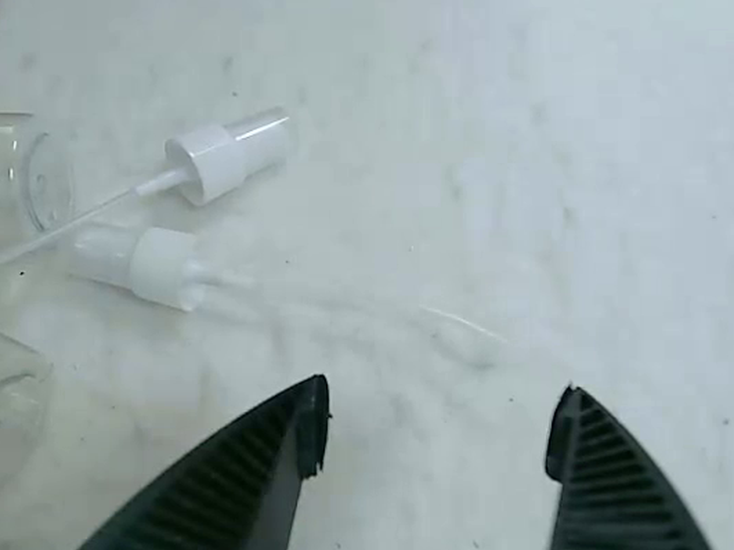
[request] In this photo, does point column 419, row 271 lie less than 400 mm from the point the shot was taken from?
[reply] yes
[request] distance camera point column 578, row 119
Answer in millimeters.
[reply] Its depth is about 241 mm.
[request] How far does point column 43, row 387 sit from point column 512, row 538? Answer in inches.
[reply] That's roughly 5.3 in.
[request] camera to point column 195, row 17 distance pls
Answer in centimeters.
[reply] Depth: 26.0 cm.
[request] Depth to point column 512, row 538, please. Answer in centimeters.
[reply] It's about 16.0 cm away.
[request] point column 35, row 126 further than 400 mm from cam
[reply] no
